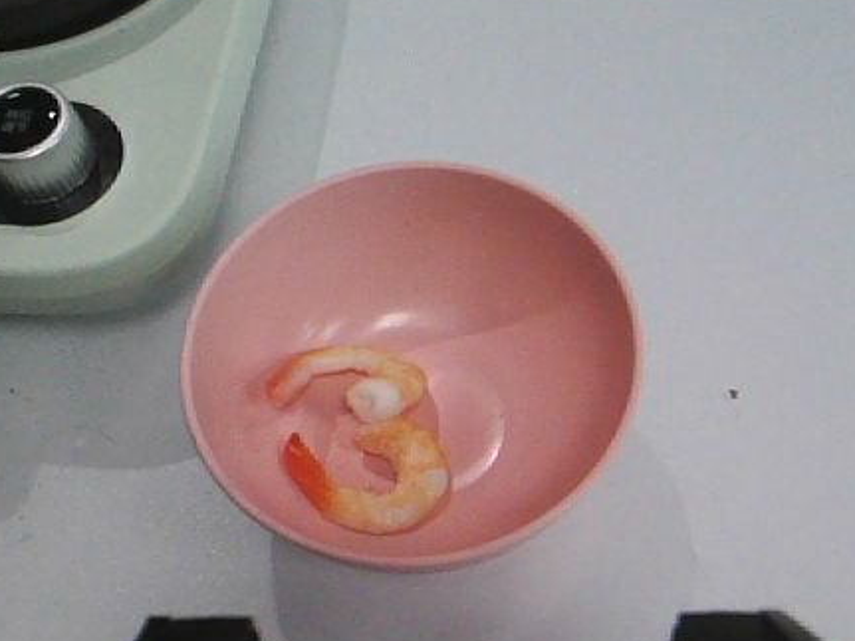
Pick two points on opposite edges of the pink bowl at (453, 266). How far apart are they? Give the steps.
Physical span ~ 13.3 cm
Edges: (183, 366), (639, 366)
Span in the image = 639 - 183 = 456 px
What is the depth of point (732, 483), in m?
0.325
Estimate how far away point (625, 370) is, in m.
0.288
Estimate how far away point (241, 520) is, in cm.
32.9
